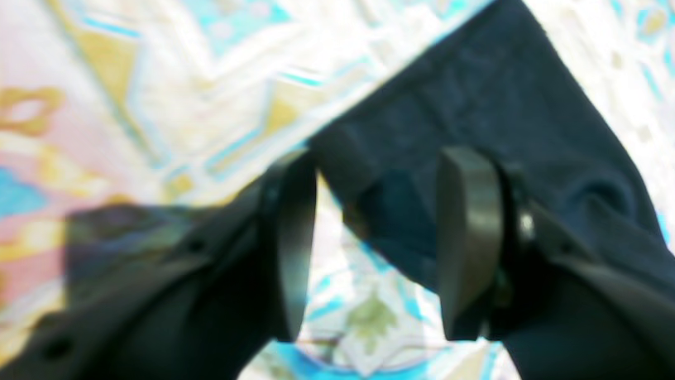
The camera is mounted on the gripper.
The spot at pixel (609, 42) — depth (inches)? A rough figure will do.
7 inches

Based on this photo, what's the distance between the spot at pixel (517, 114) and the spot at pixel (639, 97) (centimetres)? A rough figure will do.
6 centimetres

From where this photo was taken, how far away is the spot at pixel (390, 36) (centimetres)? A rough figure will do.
15 centimetres

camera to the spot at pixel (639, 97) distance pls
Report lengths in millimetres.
175 millimetres

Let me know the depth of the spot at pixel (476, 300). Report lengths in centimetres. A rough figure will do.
9 centimetres

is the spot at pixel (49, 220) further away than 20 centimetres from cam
no

